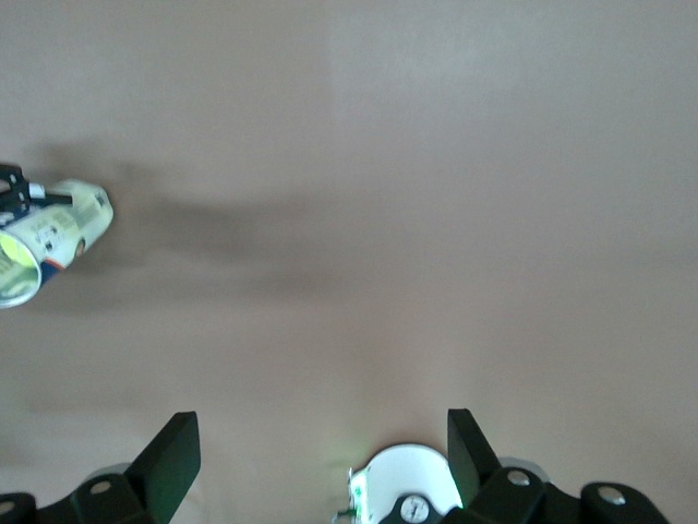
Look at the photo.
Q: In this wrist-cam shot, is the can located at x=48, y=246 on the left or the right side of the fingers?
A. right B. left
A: B
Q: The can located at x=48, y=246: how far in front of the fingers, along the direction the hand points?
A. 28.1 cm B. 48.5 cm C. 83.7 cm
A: A
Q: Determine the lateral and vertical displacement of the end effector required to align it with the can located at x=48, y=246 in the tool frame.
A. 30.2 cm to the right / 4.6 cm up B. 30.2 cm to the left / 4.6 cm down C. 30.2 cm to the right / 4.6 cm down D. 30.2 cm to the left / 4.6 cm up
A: D
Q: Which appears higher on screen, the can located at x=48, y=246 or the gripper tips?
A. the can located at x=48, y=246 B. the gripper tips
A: A
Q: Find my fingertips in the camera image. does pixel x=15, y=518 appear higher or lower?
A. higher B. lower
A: B
